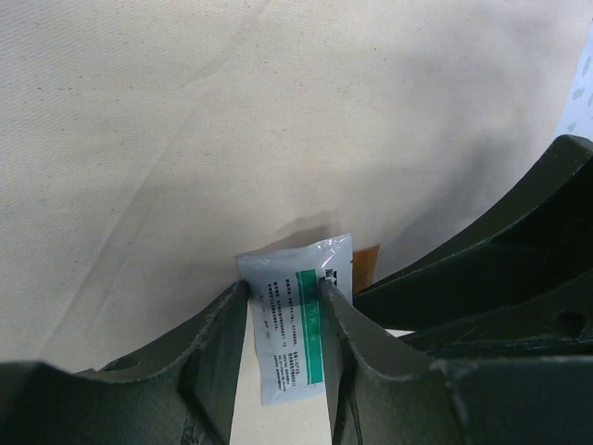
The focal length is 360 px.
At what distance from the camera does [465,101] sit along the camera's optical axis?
17.5 centimetres

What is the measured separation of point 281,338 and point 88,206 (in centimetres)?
9.7

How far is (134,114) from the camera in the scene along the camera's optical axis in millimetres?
104

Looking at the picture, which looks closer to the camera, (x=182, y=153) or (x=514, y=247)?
(x=182, y=153)

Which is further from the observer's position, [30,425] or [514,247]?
[514,247]

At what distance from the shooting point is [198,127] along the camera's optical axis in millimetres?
115

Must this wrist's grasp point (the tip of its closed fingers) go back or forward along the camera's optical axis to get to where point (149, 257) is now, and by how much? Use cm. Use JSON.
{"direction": "back", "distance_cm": 2.6}

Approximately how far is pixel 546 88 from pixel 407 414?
0.763ft

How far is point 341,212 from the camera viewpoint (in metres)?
0.160

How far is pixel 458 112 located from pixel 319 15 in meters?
0.090

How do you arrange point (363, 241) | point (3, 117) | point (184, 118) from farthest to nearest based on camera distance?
point (363, 241)
point (184, 118)
point (3, 117)

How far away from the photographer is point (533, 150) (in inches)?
8.87

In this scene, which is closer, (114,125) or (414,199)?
(114,125)

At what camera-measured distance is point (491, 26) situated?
165 millimetres

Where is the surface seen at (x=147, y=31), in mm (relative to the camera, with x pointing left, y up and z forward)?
(42, 53, 98)

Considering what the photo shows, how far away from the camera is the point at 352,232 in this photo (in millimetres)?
168

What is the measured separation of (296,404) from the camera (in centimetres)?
19.7

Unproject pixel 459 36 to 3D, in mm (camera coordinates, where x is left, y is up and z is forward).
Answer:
(-69, 83, 157)

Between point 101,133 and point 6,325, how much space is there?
0.065 meters

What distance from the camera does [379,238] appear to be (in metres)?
0.180

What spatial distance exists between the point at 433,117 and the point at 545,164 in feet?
0.167

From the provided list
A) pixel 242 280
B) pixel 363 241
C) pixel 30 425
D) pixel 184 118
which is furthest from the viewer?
pixel 363 241

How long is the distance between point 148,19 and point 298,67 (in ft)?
0.160

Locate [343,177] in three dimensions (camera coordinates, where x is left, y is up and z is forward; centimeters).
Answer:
(-1.7, 2.0, 15.3)

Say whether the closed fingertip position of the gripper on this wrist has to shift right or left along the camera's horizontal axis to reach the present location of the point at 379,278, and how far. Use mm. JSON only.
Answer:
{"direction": "right", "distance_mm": 49}

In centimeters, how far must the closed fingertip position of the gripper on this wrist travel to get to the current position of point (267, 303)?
1.2

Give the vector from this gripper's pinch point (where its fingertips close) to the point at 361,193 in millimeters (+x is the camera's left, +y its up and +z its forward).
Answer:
(-35, 39, 14)
